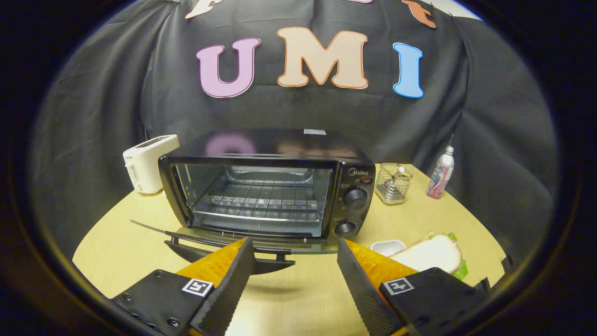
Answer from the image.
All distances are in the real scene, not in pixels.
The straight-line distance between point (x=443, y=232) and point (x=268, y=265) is 18 inches.
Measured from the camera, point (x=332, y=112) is 28 inches away.
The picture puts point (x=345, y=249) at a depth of 5 inches.
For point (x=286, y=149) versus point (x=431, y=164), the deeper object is point (x=431, y=164).
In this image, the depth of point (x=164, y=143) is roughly 19 inches.
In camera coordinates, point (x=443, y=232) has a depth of 13 inches.
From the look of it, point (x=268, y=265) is 6 inches from the camera.
